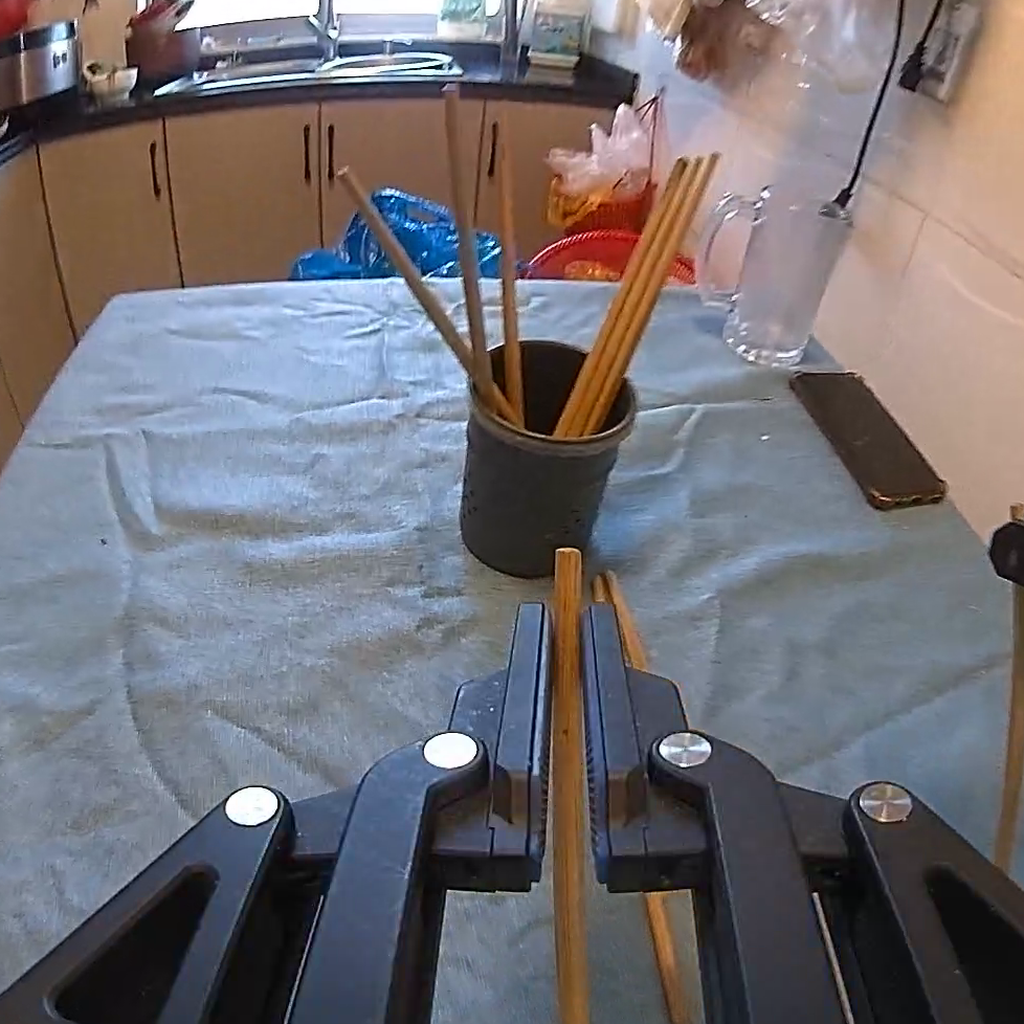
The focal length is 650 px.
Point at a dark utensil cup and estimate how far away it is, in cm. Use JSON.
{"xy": [529, 488], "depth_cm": 30.0}
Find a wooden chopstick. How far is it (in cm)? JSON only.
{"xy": [494, 398], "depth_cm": 29.5}
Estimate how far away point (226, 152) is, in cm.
117.4
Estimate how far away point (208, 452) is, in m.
0.375
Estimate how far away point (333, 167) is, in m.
1.277
